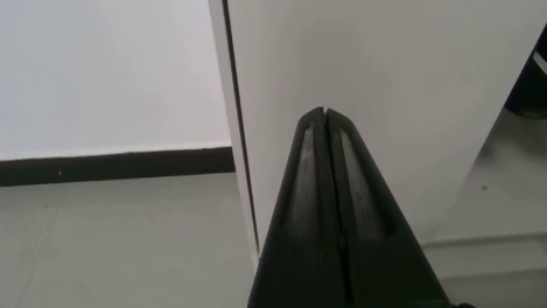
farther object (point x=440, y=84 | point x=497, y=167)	point x=497, y=167
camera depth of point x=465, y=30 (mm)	253
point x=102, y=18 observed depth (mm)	510
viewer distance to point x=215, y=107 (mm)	624
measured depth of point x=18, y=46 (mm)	539
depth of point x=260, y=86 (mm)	274
